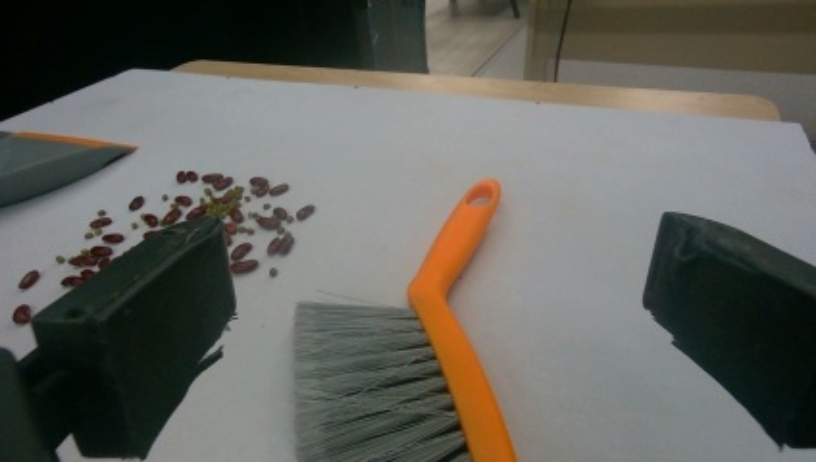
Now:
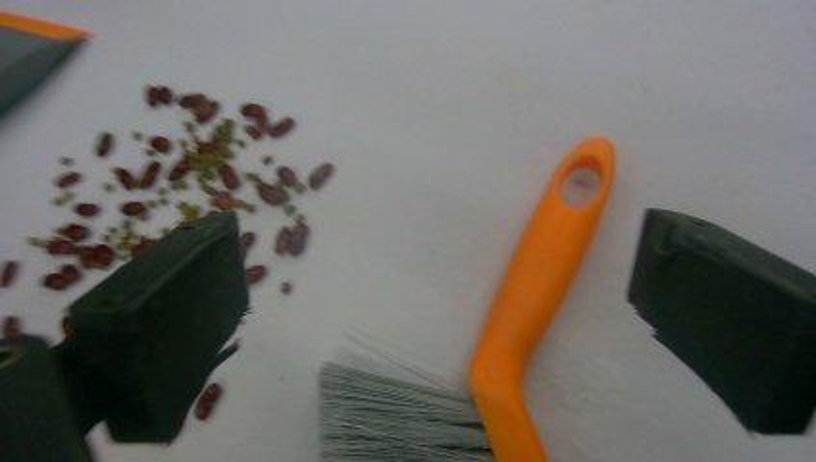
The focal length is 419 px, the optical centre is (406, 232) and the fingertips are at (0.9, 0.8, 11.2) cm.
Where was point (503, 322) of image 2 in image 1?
[432, 262]
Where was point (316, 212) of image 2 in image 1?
[301, 231]
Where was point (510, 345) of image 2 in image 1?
[437, 275]
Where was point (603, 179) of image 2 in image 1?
[493, 195]
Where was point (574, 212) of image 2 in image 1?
[474, 205]
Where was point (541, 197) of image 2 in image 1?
[455, 207]
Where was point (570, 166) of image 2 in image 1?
[473, 191]
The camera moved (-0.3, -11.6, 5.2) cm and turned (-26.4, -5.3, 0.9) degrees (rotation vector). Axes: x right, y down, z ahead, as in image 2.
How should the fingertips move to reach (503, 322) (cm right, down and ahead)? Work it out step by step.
Match in image 1: (432, 262)
Lens distortion: small
Without the rotation = (432, 262) rotated by (26.4, 5.3, -0.9) degrees = (474, 58)
Disparity in y = 58 − 322 = -264 px
Pixels from centre = 58 − 232 = -174 px
Depth = (focal length × move down − pixels from centre × move ahead) / disparity = (419 × (-11.6) − (-174) × 5.2) / (-264) = (-4860.4 − (-904.8)) / (-264) = -3955.6 / (-264) = 15.0 cm
Right of the camera = (x − centre x) × depth / focal length = (503 − 406) × 15.0 / 419 = 3.5 cm
Down from the camera = (y − centre y) × depth / focal length = (322 − 232) × 15.0 / 419 = 3.2 cm
From the fingertips = (right, down, depth) − fingertips = (3.5, 3.2, 15.0) − (0.9, 0.8, 11.2) = (2.6, 2.4, 3.8) cm
If I closed now, would that point be between the fingertips? no
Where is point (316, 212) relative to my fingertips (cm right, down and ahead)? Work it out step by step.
Match in image 1: (301, 231)
Lens distortion: small
Without the rotation = (301, 231) rotated by (26.4, 5.3, -0.9) degrees = (331, 26)
Disparity in y = 26 − 212 = -186 px
Pixels from centre = 26 − 232 = -206 px
Depth = (focal length × move down − pixels from centre × move ahead) / disparity = (419 × (-11.6) − (-206) × 5.2) / (-186) = (-4860.4 − (-1071.2)) / (-186) = -3789.2 / (-186) = 20.4 cm
Right of the camera = (x − centre x) × depth / focal length = (316 − 406) × 20.4 / 419 = -4.4 cm
Down from the camera = (y − centre y) × depth / focal length = (212 − 232) × 20.4 / 419 = -1.0 cm
From the fingertips = (right, down, depth) − fingertips = (-4.4, -1.0, 20.4) − (0.9, 0.8, 11.2) = (-5.3, -1.8, 9.2) cm
If I closed now, would that point be between the fingertips? no
